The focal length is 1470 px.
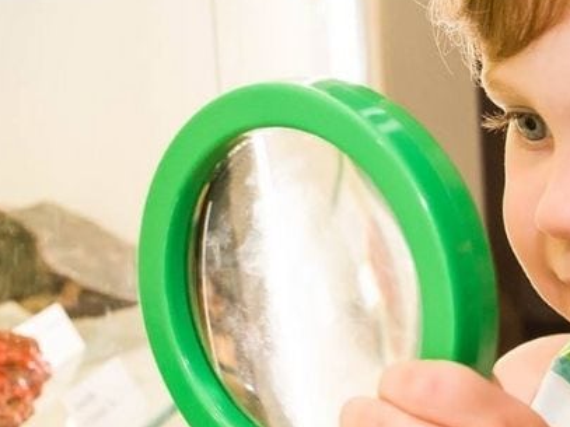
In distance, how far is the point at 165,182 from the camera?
46cm

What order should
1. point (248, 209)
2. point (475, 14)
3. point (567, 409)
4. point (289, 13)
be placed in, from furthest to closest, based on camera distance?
point (289, 13), point (567, 409), point (475, 14), point (248, 209)

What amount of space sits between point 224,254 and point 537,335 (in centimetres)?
40

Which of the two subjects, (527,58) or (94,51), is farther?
(94,51)

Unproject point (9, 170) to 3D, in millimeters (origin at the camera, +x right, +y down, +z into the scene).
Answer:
(-169, -27, 895)

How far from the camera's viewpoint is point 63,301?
0.94 metres

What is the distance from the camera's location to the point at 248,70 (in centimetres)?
97

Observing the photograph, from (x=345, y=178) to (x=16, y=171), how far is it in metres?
0.50

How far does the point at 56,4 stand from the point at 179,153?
1.59 ft

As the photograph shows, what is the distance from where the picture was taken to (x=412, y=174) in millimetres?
399

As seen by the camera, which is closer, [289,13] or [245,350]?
[245,350]

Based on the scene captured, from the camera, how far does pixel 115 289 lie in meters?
0.98

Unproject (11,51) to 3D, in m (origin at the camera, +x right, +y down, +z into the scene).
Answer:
(-0.17, -0.10, 0.88)

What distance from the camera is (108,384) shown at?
954 millimetres

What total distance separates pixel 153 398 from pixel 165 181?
53 centimetres

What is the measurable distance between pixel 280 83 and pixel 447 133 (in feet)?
1.30

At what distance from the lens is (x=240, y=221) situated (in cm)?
47

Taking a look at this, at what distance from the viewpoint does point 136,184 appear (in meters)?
0.97

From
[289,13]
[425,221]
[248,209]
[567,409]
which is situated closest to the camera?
[425,221]

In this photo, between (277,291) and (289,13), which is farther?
(289,13)

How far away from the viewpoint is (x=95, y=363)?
957 millimetres

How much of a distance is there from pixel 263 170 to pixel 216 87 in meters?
0.53

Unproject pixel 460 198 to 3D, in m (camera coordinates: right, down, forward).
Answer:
(0.05, 0.00, 0.41)
